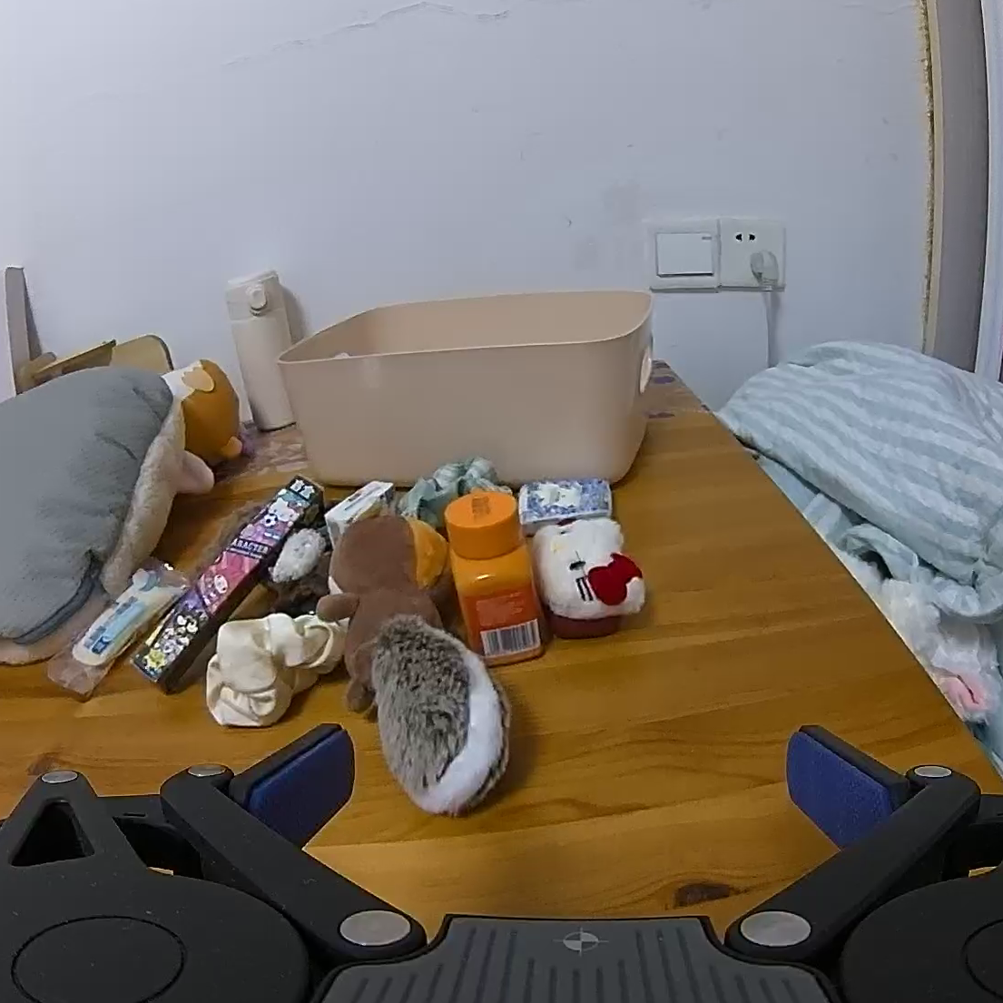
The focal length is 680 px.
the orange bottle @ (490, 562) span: 90 millimetres
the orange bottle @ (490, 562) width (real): 38 millimetres
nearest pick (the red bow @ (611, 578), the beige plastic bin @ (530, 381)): the red bow
